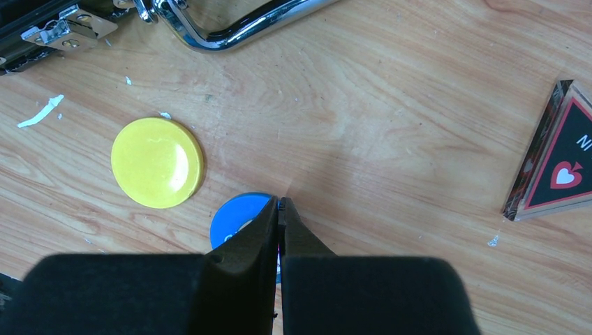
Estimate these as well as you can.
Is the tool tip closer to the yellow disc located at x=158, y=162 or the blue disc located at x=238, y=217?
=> blue disc
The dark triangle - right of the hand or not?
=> yes
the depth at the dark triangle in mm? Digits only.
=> 143
